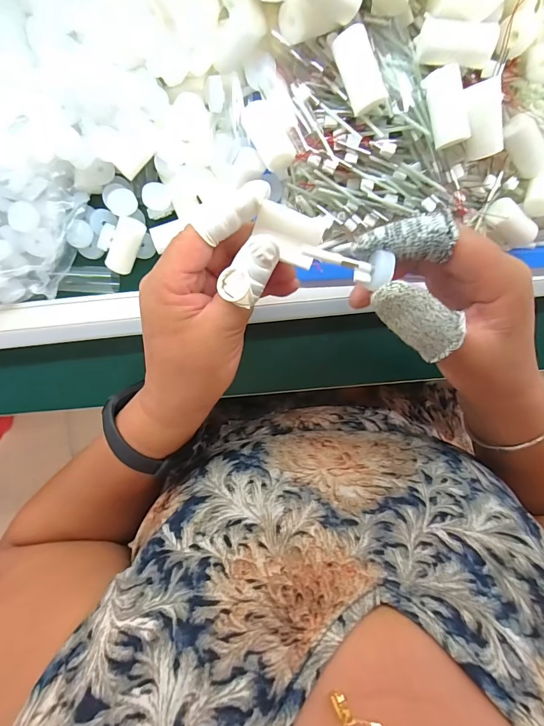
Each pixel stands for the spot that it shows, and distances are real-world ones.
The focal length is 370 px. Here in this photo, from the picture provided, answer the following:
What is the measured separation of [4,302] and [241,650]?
282 mm

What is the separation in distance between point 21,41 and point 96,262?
143 mm

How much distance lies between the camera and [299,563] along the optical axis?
20.6 cm

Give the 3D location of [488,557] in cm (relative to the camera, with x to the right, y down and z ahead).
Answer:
(12.5, 11.2, 21.2)

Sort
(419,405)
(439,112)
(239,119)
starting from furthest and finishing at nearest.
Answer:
(419,405) > (239,119) > (439,112)

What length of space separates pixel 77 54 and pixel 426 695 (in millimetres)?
405

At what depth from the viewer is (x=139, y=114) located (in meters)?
0.254

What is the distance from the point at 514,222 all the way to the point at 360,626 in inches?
11.04

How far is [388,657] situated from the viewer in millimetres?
170

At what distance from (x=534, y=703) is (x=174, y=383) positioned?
226 millimetres

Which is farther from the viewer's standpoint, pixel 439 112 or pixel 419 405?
pixel 419 405

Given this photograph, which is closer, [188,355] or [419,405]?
[188,355]

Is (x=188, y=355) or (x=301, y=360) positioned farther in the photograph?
(x=301, y=360)

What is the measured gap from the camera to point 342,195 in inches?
10.37

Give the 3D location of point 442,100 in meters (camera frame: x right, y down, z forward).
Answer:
(0.105, -0.161, 0.225)

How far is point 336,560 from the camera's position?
209 mm

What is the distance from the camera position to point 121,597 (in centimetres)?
20.2

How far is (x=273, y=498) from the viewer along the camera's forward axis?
23.6 cm

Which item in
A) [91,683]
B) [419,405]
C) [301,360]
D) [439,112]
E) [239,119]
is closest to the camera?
[91,683]

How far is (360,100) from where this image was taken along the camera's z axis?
22.7 centimetres

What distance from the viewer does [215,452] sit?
278 mm

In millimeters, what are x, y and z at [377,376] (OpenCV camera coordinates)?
(99, 12, 346)

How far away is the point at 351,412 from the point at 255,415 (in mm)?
94
